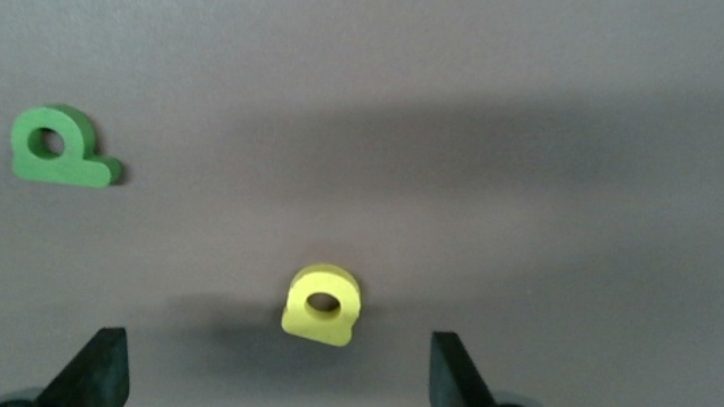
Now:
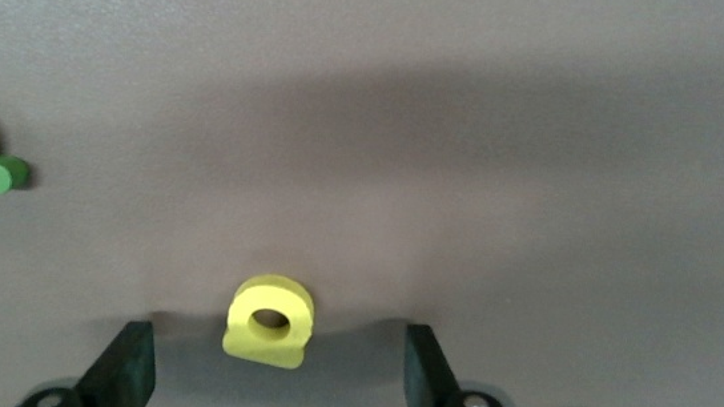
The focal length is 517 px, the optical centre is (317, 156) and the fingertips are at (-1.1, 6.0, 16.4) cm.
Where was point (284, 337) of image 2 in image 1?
[335, 318]
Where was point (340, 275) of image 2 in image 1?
[383, 266]
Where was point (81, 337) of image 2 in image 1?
[157, 315]
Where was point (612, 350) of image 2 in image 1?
[621, 343]
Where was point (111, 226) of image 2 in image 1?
[189, 218]
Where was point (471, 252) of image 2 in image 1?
[496, 250]
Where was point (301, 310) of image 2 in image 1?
[350, 295]
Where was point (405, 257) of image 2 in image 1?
[439, 252]
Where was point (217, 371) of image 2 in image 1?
[273, 348]
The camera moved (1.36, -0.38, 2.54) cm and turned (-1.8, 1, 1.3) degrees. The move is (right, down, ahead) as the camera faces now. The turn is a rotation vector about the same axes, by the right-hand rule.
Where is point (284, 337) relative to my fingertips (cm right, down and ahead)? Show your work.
Same point in image 1: (335, 318)
Lens distortion: small
Corrected for the turn = (335, 318) rotated by (1.8, -1, -1.3) degrees = (329, 300)
Parallax in x = 329 - 284 = 45 px
Pixels from centre = 329 - 317 = 12 px
Depth = (focal length * move right - pixels from centre * move ahead) / parallax = (517 * 1.36 - 12 * 2.54) / 45 = (703.12 - 30.48) / 45 = 672.64 / 45 = 14.9 cm
Right of the camera = (x - centre x) * depth / focal length = (284 - 317) * 14.9 / 517 = -1.0 cm
Down from the camera = (y - centre y) * depth / focal length = (337 - 156) * 14.9 / 517 = 5.2 cm
Offset = (right, down, depth) - fingertips = (-1.0, 5.2, 14.9) - (-1.1, 6.0, 16.4) = (0.1, -0.8, -1.5) cm
Between the fingers? yes
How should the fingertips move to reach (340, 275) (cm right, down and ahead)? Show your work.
Same point in image 1: (383, 266)
Lens distortion: small
Corrected for the turn = (383, 266) rotated by (1.8, -1, -1.3) degrees = (376, 248)
Parallax in x = 376 - 340 = 36 px
Pixels from centre = 376 - 317 = 59 px
Depth = (focal length * move right - pixels from centre * move ahead) / parallax = (517 * 1.36 - 59 * 2.54) / 36 = (703.12 - 149.86) / 36 = 553.26 / 36 = 15.4 cm
Right of the camera = (x - centre x) * depth / focal length = (340 - 317) * 15.4 / 517 = 0.7 cm
Down from the camera = (y - centre y) * depth / focal length = (275 - 156) * 15.4 / 517 = 3.5 cm
Offset = (right, down, depth) - fingertips = (0.7, 3.5, 15.4) - (-1.1, 6.0, 16.4) = (1.8, -2.5, -1.0) cm
Between the fingers? no
